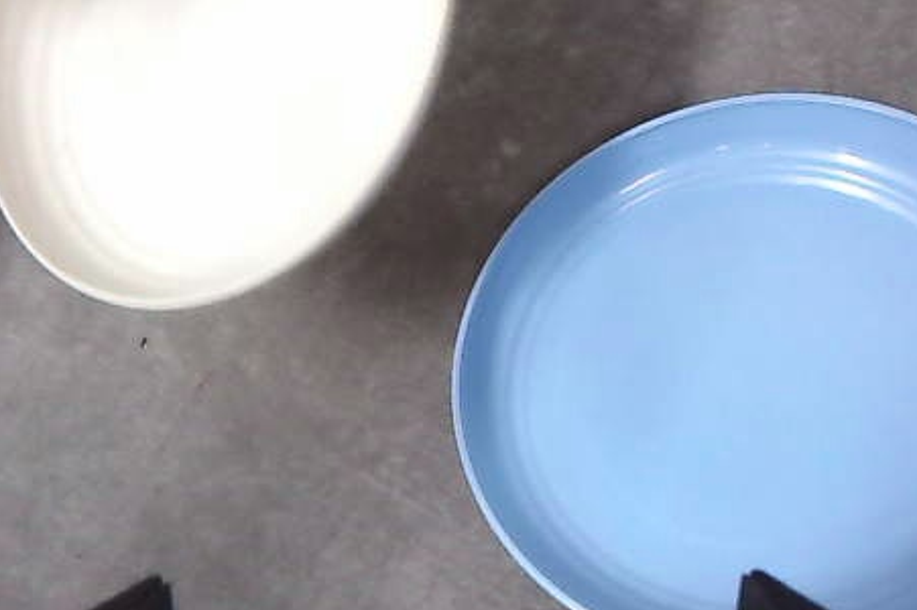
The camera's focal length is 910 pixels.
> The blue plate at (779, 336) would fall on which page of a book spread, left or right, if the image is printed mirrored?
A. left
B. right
A
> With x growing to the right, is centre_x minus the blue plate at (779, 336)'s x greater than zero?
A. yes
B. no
B
